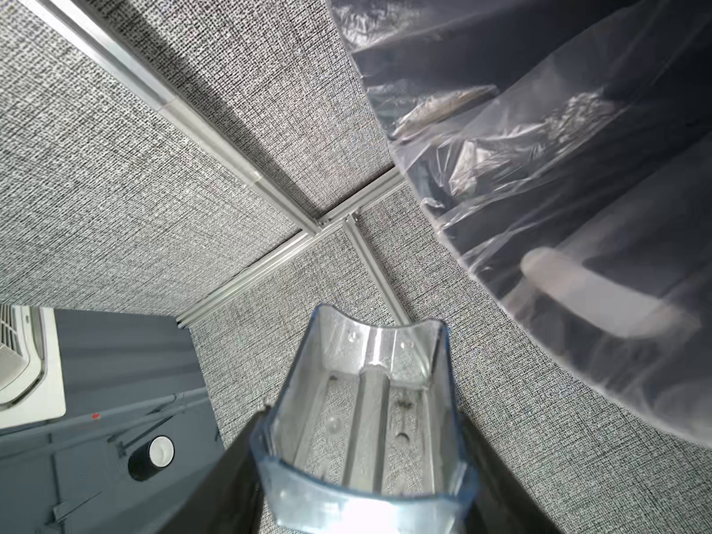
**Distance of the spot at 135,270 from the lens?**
~61.0 centimetres

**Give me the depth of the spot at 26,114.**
~32.2 centimetres

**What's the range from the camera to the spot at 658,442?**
~57.1 centimetres

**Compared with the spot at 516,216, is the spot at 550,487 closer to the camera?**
nope

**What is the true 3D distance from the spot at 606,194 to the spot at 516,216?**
~4.5 centimetres

